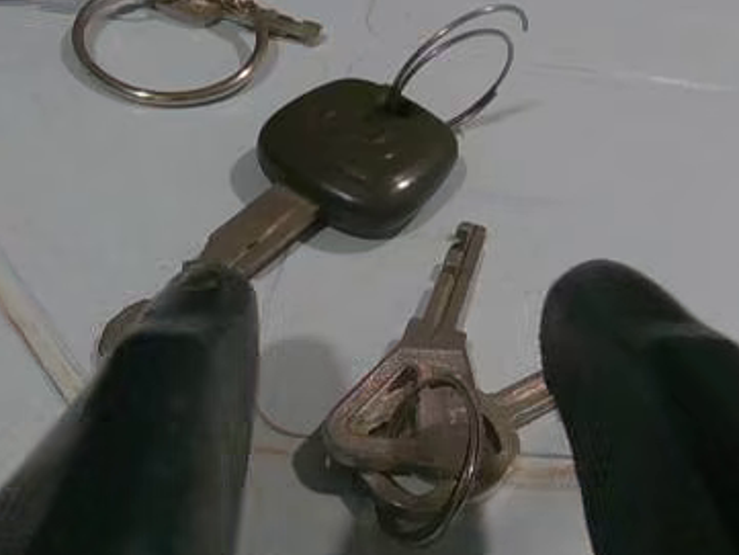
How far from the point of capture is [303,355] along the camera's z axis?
0.425ft

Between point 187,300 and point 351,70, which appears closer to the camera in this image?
point 187,300

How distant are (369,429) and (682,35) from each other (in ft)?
0.470

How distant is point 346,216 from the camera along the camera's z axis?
14.5 centimetres

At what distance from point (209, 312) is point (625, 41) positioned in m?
0.141

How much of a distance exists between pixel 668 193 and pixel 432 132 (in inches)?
1.92

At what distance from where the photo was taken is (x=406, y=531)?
11.1 centimetres

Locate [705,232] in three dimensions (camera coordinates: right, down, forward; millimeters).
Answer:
(63, -9, 158)

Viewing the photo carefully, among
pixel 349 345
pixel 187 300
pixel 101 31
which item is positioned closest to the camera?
pixel 187 300

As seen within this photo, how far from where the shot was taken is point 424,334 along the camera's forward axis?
13.3 cm

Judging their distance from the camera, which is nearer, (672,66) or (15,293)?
(15,293)

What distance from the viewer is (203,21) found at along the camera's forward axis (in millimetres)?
182

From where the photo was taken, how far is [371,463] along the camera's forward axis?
109mm

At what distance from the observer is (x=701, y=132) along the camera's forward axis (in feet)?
0.585

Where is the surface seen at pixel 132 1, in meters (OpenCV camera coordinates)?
(-0.053, -0.062, 0.183)

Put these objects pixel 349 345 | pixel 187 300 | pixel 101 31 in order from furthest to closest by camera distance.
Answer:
pixel 101 31 > pixel 349 345 > pixel 187 300

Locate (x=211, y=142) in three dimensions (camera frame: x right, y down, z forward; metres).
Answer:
(-0.031, -0.026, 0.160)

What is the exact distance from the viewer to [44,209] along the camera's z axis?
0.465ft

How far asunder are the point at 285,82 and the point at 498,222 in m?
0.054

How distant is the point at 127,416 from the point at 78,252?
0.077 metres

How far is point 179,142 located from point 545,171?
0.072 meters

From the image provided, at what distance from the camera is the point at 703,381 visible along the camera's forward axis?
72 millimetres

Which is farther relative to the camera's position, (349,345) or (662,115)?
(662,115)
